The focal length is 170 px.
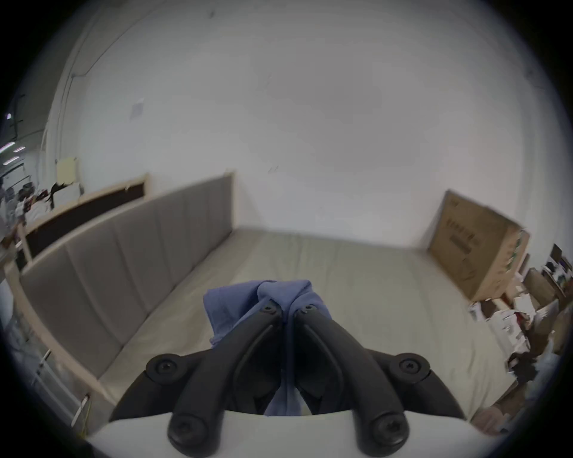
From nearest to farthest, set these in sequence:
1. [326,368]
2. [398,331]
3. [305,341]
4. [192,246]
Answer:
1. [326,368]
2. [305,341]
3. [398,331]
4. [192,246]

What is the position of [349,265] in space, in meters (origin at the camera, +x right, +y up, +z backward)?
(0.324, -0.185, -0.826)

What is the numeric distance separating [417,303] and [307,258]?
0.590 m

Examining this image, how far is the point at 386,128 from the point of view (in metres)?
0.797

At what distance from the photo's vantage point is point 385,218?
40.16 inches

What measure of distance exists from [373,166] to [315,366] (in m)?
1.091

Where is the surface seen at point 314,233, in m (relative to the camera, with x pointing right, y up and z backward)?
(0.183, -0.024, -1.130)

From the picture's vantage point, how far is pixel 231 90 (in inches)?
32.28

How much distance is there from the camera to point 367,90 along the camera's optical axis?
71.6 centimetres

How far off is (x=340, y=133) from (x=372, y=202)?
1.561 feet

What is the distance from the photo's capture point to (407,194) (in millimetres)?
934

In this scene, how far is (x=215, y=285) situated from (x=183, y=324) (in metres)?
0.218

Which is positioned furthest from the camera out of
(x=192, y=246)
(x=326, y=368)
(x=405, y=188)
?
(x=405, y=188)

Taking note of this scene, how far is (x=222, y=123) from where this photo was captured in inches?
36.27

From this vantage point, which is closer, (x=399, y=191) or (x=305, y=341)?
(x=305, y=341)

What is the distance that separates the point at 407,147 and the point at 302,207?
2.640ft

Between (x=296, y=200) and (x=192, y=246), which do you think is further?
(x=296, y=200)

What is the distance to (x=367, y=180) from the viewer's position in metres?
0.948

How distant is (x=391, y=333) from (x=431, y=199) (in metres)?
0.994

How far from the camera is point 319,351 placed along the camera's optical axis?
6.3 centimetres

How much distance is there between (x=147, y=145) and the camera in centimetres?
102.8

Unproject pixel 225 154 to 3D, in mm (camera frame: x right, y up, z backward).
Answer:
(-408, 498, -1005)

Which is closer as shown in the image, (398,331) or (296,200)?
(398,331)
